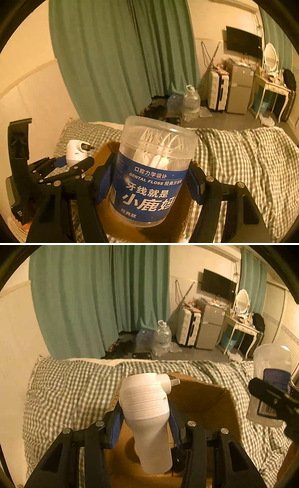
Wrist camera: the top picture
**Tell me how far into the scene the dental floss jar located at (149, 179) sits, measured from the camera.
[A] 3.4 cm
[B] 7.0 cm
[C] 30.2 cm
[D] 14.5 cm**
[B] 7.0 cm

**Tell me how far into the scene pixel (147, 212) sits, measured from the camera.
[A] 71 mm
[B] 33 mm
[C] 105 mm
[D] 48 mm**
[A] 71 mm

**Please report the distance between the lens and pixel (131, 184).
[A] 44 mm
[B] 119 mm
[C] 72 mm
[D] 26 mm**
[C] 72 mm

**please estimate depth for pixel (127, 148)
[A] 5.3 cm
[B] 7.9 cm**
[B] 7.9 cm

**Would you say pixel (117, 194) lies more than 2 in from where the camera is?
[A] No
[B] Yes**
[B] Yes

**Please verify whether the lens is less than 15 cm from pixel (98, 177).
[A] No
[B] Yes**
[B] Yes

